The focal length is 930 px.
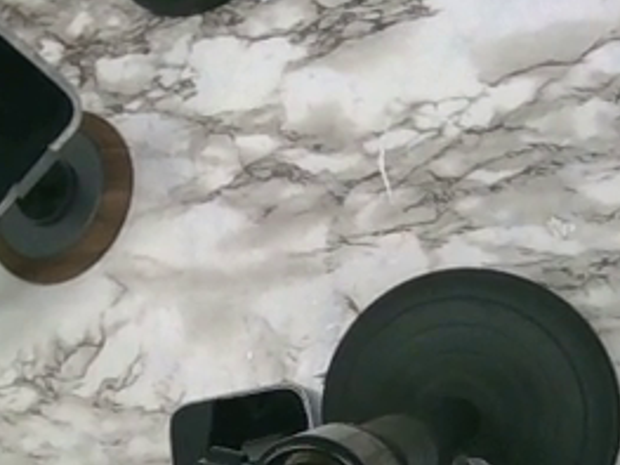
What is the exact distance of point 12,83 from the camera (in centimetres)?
40.0

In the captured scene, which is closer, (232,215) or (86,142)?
(232,215)

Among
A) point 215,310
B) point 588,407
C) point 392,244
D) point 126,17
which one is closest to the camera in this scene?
point 588,407

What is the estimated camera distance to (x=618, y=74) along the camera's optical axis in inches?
15.19

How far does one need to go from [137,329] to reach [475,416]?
6.86 inches

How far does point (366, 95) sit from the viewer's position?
431 millimetres

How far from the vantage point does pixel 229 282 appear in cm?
43.1

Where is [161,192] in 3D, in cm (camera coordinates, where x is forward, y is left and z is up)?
(46.2, 7.4, 1.9)

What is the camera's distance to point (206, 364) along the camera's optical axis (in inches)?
16.65

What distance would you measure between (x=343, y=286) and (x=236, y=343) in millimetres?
56

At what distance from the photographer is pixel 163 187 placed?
0.46 metres

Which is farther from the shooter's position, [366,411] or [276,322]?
[276,322]

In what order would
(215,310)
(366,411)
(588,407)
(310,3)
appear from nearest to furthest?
(588,407) → (366,411) → (215,310) → (310,3)

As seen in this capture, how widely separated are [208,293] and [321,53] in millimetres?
124

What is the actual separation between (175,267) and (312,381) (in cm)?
9.3

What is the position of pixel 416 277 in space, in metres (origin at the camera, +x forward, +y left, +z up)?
(0.394, -0.044, -0.020)

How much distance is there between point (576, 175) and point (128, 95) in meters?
0.23

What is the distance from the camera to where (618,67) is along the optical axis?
1.268 feet

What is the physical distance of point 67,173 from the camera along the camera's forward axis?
18.61 inches

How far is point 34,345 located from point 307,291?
0.15 m

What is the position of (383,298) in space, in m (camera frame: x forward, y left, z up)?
(0.388, -0.030, -0.028)

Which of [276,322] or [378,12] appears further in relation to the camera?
[378,12]

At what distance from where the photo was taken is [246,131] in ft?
1.48
